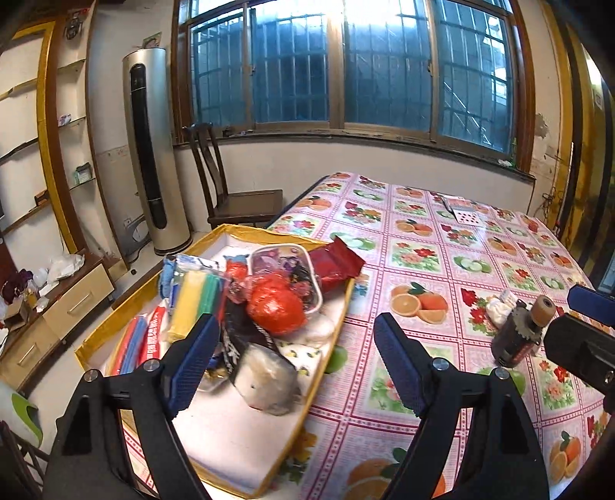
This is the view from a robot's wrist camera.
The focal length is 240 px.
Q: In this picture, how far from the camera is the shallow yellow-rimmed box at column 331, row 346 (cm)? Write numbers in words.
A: Nineteen centimetres
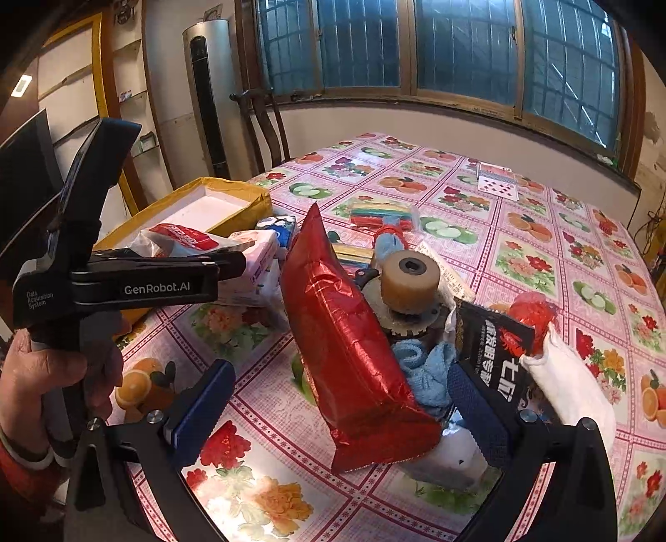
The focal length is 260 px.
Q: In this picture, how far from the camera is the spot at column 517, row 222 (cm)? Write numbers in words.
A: Thirty-four centimetres
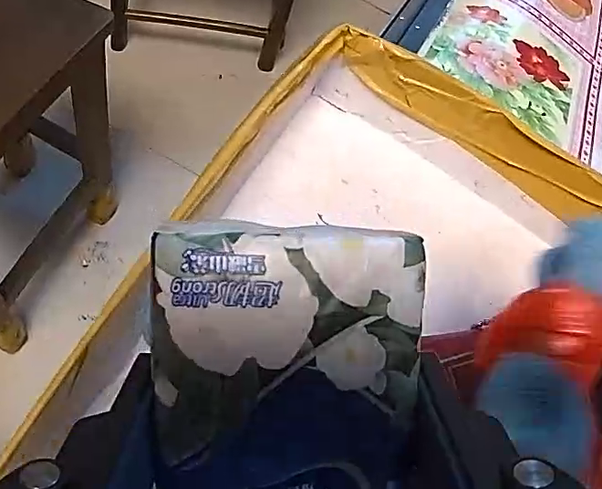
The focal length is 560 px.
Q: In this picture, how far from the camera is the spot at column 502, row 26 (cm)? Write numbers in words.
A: Thirty centimetres
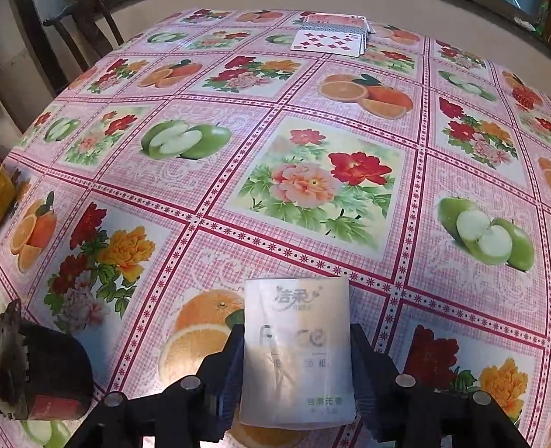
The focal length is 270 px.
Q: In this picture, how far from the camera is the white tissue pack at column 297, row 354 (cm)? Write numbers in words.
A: Ten centimetres
